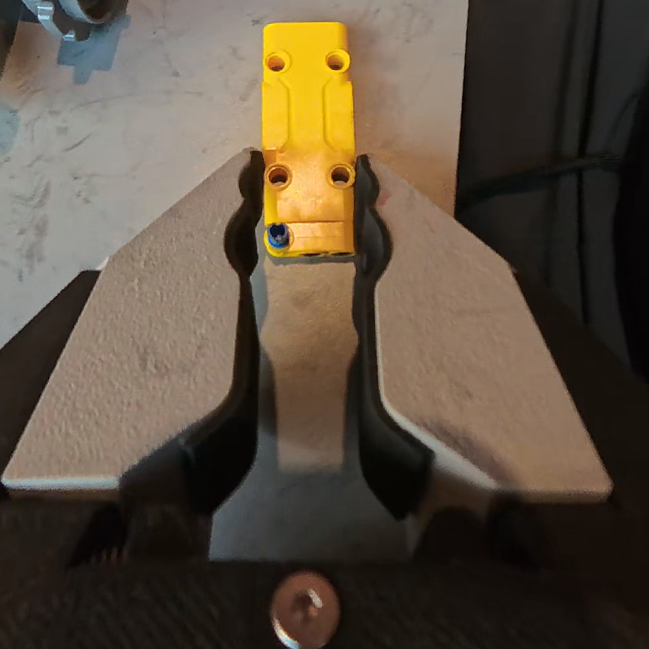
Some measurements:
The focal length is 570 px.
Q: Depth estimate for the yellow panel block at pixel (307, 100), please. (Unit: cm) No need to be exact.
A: It's about 14 cm away.
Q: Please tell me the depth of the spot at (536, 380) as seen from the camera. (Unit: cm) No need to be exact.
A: Approximately 8 cm.
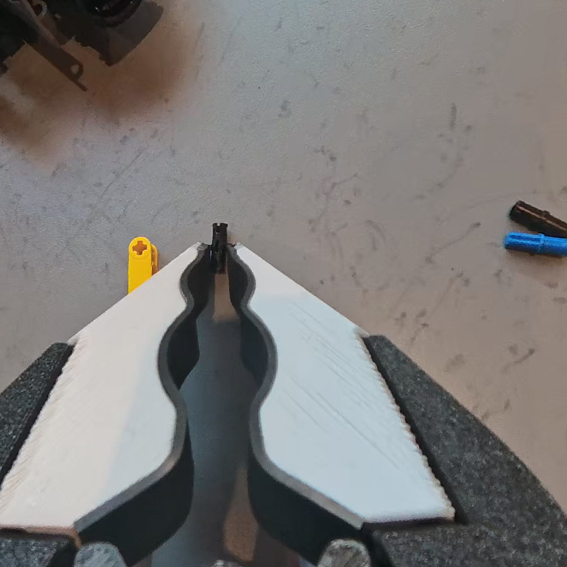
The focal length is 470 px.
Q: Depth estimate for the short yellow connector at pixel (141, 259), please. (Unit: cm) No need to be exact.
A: It's about 15 cm away.
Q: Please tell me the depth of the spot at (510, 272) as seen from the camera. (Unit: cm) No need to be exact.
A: Approximately 15 cm.
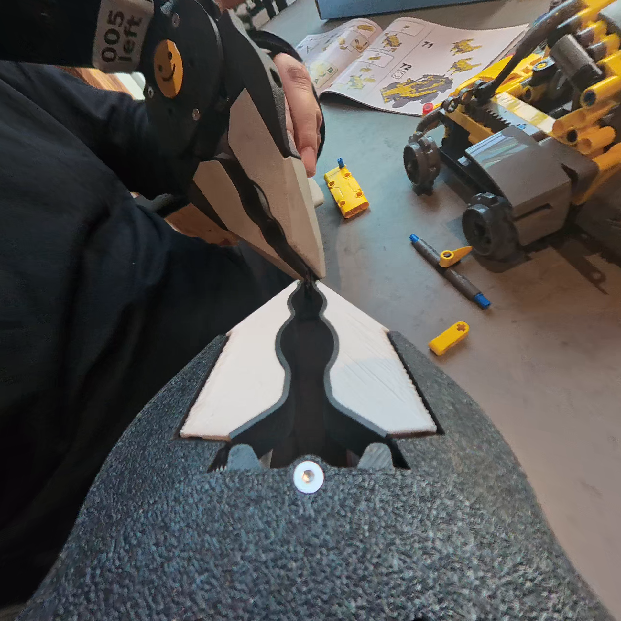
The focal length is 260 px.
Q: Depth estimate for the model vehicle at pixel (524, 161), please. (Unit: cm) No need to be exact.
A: It's about 12 cm away.
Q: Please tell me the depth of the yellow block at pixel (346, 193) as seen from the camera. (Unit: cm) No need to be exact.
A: Approximately 23 cm.
